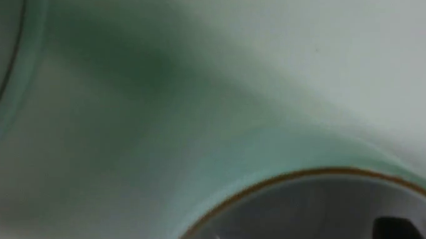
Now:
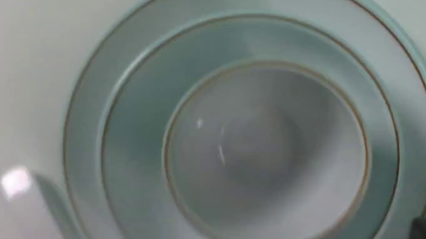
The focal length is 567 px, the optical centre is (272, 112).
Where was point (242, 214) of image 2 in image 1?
out of view
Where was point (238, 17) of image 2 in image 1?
out of view
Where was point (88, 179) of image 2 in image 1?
out of view
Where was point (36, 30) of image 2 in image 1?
out of view
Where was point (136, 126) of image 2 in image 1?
out of view
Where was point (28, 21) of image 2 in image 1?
out of view
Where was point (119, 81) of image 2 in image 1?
out of view
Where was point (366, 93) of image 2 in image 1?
out of view
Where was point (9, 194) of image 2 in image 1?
out of view
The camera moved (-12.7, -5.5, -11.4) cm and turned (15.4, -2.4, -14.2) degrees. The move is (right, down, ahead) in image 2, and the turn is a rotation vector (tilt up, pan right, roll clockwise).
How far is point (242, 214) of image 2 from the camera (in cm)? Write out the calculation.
Same point in image 1: out of view, so can't triangulate
Depth ≈ 27.6 cm
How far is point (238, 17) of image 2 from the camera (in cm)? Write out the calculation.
Same point in image 1: out of view, so can't triangulate
Depth ≈ 27.6 cm
